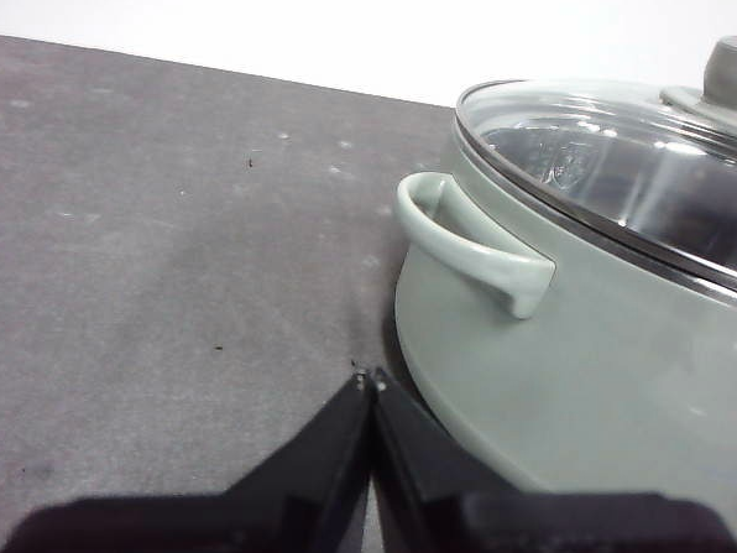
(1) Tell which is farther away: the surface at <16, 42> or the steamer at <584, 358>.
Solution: the surface at <16, 42>
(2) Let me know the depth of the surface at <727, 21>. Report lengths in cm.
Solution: 76.6 centimetres, roughly.
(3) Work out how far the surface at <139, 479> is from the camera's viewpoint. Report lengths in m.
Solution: It's 0.237 metres away.
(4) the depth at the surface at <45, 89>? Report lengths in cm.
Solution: 55.9 centimetres, roughly.
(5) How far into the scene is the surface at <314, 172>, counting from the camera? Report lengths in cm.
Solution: I'd say 51.7 centimetres.
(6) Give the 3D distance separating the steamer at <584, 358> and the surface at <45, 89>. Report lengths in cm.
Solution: Just about 57.6 centimetres.
